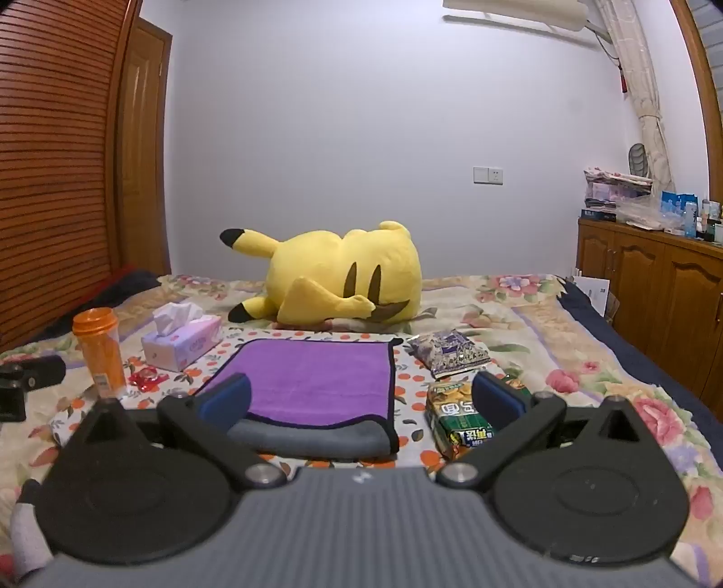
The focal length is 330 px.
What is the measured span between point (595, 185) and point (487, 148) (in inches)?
26.12

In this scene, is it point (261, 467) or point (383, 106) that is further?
point (383, 106)

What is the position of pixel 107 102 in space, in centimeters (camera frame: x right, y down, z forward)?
(-85.5, -64.6, 73.0)

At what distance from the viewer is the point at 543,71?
4.732ft

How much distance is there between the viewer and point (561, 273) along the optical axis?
1.757 meters

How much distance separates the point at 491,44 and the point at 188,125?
6.292ft

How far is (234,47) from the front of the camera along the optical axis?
155.4 centimetres

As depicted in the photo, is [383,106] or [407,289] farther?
[383,106]

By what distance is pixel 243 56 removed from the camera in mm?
1572

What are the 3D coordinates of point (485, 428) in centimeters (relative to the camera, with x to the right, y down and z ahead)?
(13.7, 14.7, 33.2)

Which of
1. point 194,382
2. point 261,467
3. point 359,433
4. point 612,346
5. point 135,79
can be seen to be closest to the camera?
point 261,467

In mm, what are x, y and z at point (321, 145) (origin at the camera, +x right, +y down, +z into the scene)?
(-224, -823, 1704)

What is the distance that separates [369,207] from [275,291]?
1124mm

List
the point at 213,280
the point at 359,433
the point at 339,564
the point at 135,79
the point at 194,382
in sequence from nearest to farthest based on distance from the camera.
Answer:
the point at 339,564 < the point at 359,433 < the point at 194,382 < the point at 213,280 < the point at 135,79

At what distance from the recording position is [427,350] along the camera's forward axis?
1.844 ft

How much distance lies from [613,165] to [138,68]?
116.50 inches

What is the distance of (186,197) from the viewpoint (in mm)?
1843

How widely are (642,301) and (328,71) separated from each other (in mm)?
1980

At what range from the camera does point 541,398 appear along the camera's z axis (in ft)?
0.263

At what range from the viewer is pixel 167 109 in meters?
1.689

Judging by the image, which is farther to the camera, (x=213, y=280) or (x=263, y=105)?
(x=263, y=105)

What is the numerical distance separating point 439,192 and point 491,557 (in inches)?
72.04

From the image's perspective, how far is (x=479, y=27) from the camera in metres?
1.414
